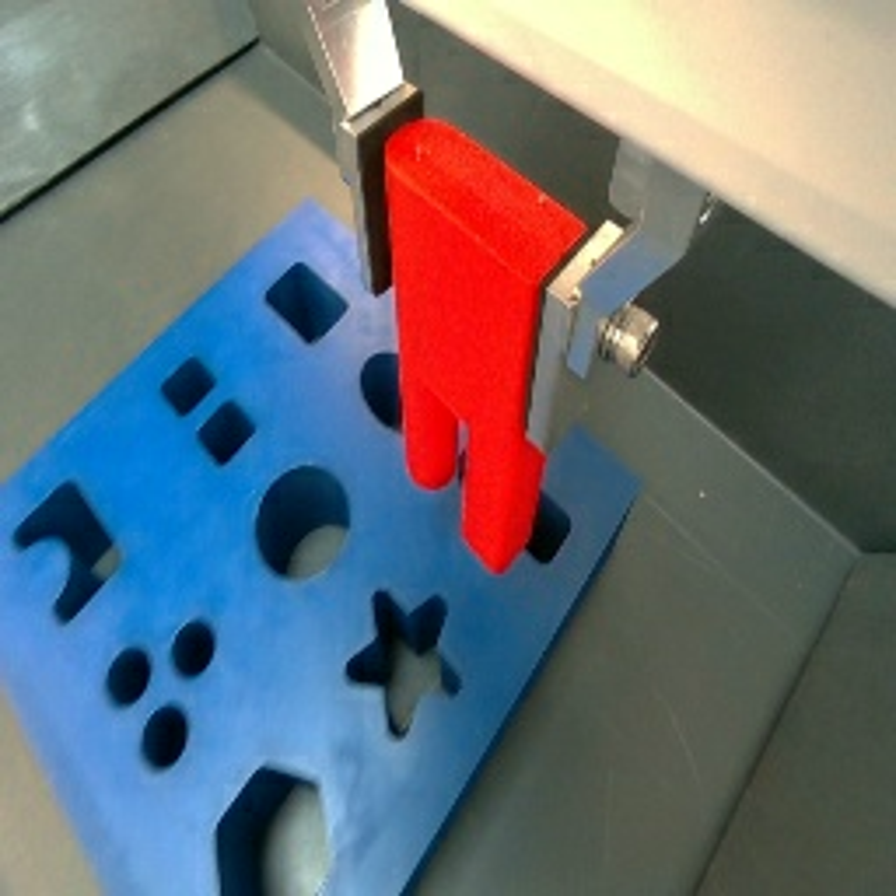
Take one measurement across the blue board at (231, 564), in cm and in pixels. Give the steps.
Physical span ≈ 22.9 cm
Edges: (71, 428), (473, 771)
Apparent span = √((473 - 71)² + (771 - 428)²) = 528 px
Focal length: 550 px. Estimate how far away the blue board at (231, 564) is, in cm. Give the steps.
Distance = focal length · physical span / apparent span = 550 · 22.9 / 528 = 23.9 cm
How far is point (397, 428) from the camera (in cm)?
32.1
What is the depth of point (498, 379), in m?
0.134
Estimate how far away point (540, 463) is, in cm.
16.1
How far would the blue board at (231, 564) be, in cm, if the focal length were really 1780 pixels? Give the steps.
Distance = focal length · physical span / apparent span = 1780 · 22.9 / 528 = 77.2 cm
